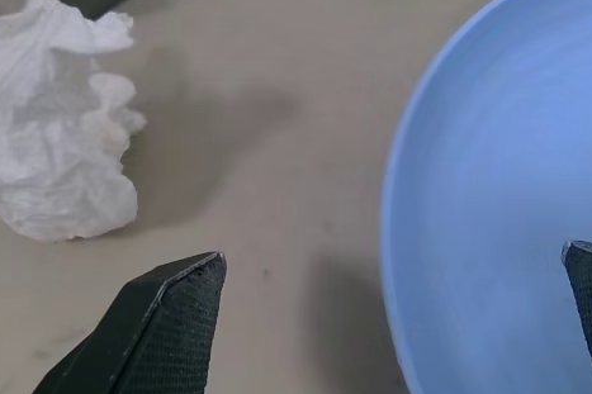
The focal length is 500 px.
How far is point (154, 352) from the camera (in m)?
0.068
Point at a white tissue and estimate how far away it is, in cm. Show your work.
Pixel: (47, 120)
Edge pixels: (50, 240), (57, 1)
Apparent size = √((57 - 50)² + (240 - 1)²) = 239 px
True size ≈ 6.7 cm
Depth = focal length · true size / apparent size = 500 · 6.7 / 239 = 14.0 cm
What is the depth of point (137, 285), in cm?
7.7
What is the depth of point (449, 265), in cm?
12.9
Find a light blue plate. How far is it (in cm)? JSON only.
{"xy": [588, 109], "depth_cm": 15.2}
